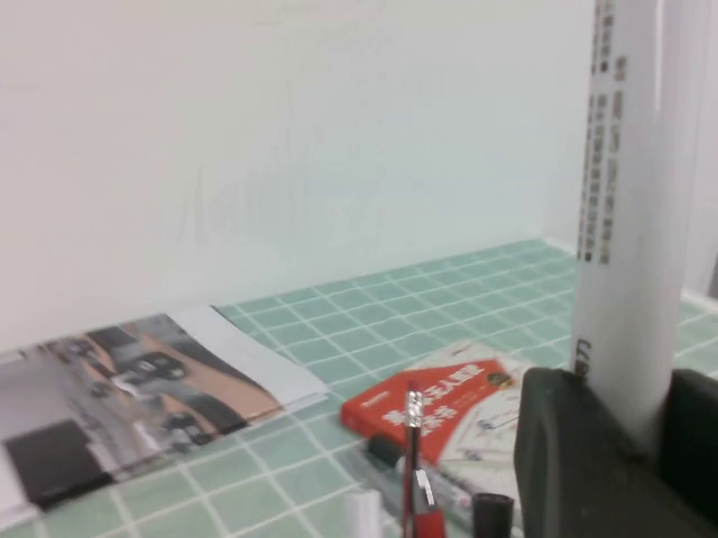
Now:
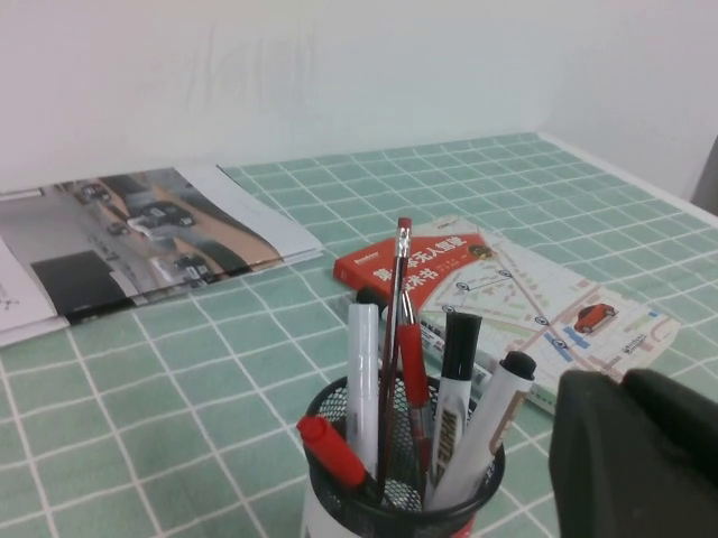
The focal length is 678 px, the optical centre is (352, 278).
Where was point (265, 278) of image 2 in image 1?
[264, 432]
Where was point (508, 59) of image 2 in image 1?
[505, 171]
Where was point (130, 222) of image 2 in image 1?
[116, 380]
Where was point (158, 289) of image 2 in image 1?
[142, 459]
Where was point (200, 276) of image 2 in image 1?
[190, 438]
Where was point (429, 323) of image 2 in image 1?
[450, 475]
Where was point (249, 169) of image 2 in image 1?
[245, 306]
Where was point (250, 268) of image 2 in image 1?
[247, 422]
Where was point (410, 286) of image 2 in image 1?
[426, 429]
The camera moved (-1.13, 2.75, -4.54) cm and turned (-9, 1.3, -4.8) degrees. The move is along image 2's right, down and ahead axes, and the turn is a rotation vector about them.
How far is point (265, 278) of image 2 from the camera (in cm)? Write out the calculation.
In image 1: (264, 432)
Lens distortion: small
Corrected for the turn = (264, 432) rotated by (9, -1.3, 4.8) degrees = (242, 315)
Shift in y = 315 - 278 = 37 px
Pixels from centre = 315 - 278 = 37 px
Depth = (focal length * move down - pixels from centre * move ahead) / shift = (678 * 2.75 - 37 * (-4.54)) / 37 = (1864.5 - (-167.98)) / 37 = 2032.48 / 37 = 54.9 cm
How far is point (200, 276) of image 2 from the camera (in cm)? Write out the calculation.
In image 1: (190, 438)
Lens distortion: small
Corrected for the turn = (190, 438) rotated by (9, -1.3, 4.8) degrees = (169, 315)
Shift in y = 315 - 276 = 39 px
Pixels from centre = 315 - 278 = 37 px
Depth = (focal length * move down - pixels from centre * move ahead) / shift = (678 * 2.75 - 37 * (-4.54)) / 39 = (1864.5 - (-167.98)) / 39 = 2032.48 / 39 = 52.1 cm
